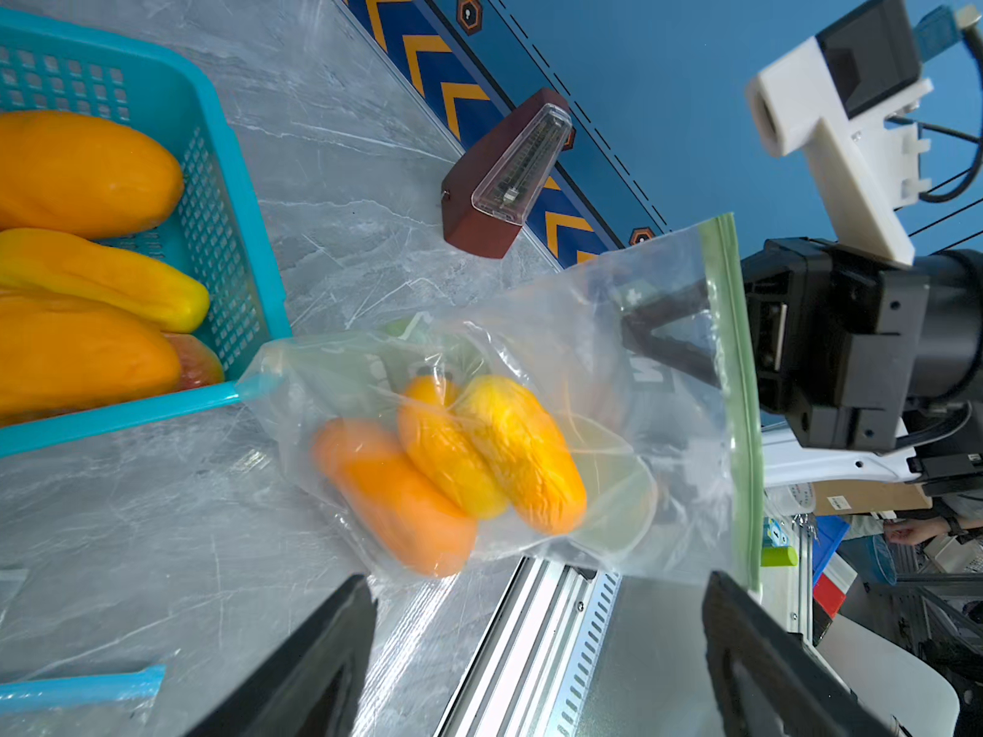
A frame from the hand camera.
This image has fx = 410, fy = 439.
- fingertip plane to the teal basket seen at <182, 118>: 31.1 centimeters
- the teal basket seen at <182, 118> lateral side vs the fingertips: left
- fingers-to-teal basket seen at <182, 118> vertical offset, gripper frame: up by 10.1 centimeters
